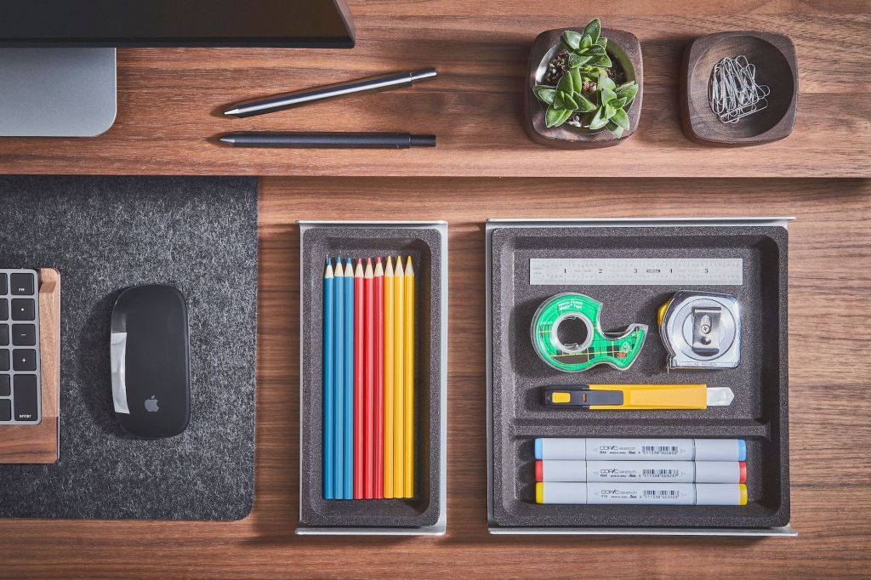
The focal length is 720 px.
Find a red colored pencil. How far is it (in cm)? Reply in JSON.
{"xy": [359, 381], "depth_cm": 52.5}
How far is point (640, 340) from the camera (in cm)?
52.6
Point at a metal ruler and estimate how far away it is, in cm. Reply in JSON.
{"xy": [636, 272], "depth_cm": 53.1}
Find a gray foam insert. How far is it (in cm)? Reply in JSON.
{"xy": [651, 367], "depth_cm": 53.1}
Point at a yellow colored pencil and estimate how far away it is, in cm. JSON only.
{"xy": [388, 378], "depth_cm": 52.5}
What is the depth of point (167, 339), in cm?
51.5
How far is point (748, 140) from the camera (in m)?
0.474
